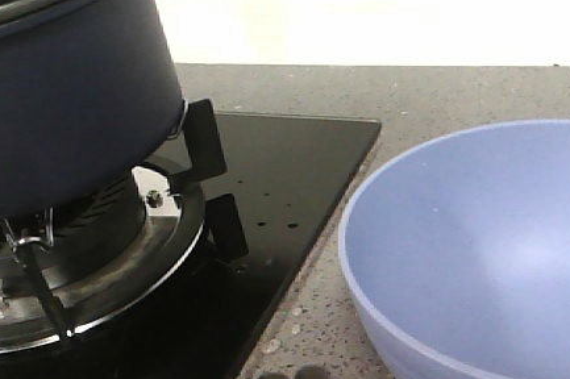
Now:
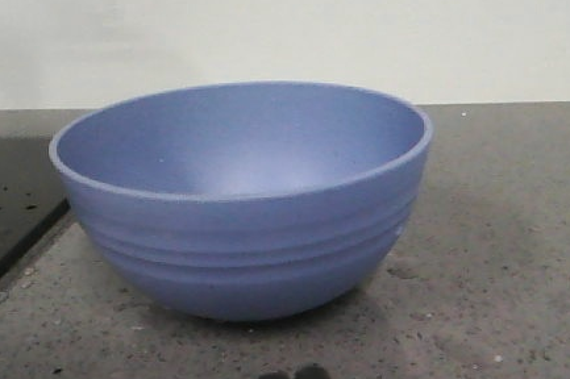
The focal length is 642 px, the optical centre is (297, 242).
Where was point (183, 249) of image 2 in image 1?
out of view
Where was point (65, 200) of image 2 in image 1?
[323, 213]
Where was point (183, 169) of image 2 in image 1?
[457, 214]
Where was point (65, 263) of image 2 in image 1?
[330, 304]
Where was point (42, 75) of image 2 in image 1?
[289, 30]
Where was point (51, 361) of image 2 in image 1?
out of view
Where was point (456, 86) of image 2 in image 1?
out of view
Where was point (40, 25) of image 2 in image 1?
out of view
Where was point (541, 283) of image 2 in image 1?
out of view
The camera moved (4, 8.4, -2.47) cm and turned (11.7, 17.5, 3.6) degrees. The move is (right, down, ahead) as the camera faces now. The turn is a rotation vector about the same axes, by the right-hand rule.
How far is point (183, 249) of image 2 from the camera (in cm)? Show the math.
Same point in image 1: out of view, so can't triangulate
Estimated depth ≈ 20.7 cm
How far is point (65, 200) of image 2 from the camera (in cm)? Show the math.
Same point in image 1: (323, 213)
Lens distortion: small
Without the rotation = (323, 213) rotated by (-11.7, -17.5, -3.6) degrees = (124, 352)
Parallax in y = 352 − 200 = 152 px
Pixels from centre = 352 − 242 = 110 px
Depth = (focal length × move down − pixels from centre × move ahead) ÷ parallax = (642 × 8.4 − 110 × (-2.47)) ÷ 152 = (5392.8 − (-271.7)) ÷ 152 = 5664.5 ÷ 152 = 37.3 cm
